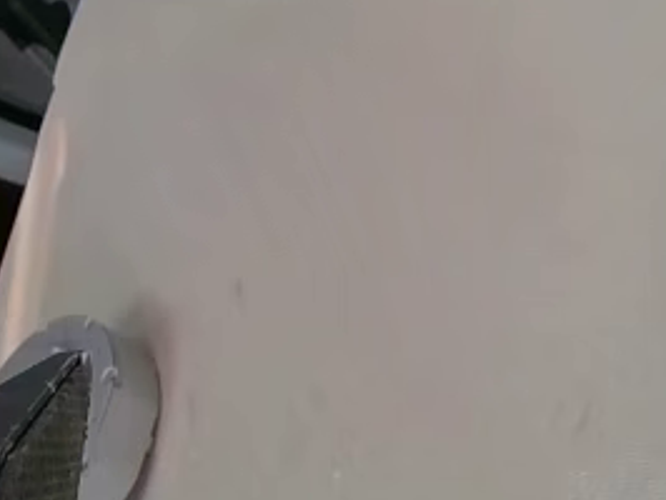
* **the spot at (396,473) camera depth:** 243 millimetres
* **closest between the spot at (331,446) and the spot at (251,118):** the spot at (331,446)
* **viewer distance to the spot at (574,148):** 227 millimetres
